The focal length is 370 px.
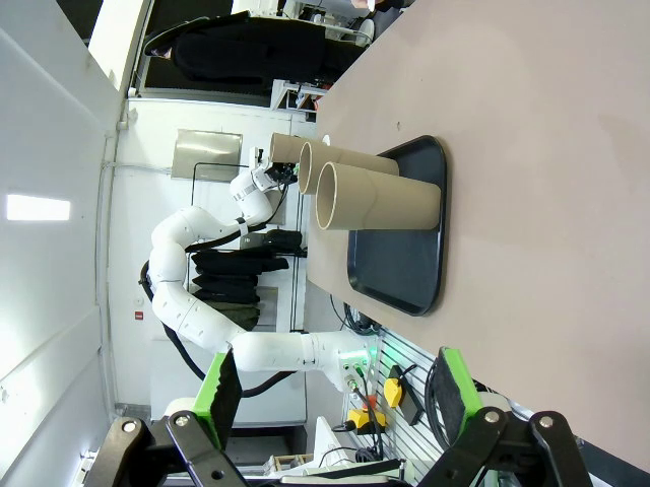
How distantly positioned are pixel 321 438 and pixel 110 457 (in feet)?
4.244

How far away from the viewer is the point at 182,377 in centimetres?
407.3

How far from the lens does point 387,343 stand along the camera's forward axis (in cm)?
92.4

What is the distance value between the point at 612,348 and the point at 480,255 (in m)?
0.201

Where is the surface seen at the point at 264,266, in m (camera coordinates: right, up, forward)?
(-0.690, -0.130, 4.007)

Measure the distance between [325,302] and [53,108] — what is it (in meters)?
3.173

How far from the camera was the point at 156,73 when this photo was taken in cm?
397.0

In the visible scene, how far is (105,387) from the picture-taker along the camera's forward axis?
3696mm

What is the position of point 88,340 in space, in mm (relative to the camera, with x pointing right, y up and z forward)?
(-2551, -919, 3293)

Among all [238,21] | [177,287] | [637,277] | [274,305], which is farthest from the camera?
[274,305]

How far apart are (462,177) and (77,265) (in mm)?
3751

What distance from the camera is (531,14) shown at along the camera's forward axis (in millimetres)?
297

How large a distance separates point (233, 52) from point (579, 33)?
230.4 centimetres

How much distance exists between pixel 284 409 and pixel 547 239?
4772 millimetres

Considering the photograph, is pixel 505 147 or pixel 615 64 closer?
pixel 615 64

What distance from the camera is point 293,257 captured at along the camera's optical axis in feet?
14.008

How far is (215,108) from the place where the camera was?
4.070 metres

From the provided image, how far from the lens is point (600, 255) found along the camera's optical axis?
0.248 meters

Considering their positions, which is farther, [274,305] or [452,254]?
[274,305]

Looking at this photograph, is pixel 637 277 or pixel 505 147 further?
pixel 505 147

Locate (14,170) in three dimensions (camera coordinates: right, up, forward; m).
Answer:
(-2.157, 0.577, 1.832)

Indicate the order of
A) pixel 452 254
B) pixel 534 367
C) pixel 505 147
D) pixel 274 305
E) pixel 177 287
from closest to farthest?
pixel 534 367
pixel 505 147
pixel 452 254
pixel 177 287
pixel 274 305

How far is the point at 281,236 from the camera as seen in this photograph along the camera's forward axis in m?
4.155
